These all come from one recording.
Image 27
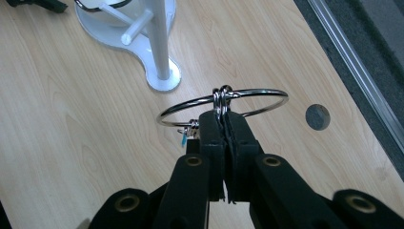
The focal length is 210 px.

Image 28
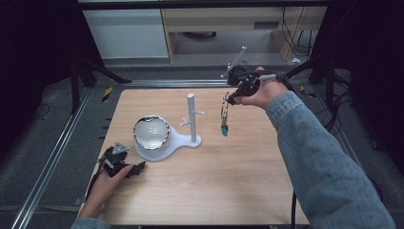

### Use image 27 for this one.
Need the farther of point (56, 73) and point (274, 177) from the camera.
point (56, 73)

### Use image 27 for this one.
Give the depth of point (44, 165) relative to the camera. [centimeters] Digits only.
30.7

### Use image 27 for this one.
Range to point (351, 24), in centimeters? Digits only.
115.0

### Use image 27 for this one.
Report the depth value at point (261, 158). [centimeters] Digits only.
7.4

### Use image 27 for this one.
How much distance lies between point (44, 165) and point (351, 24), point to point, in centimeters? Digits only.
149.1

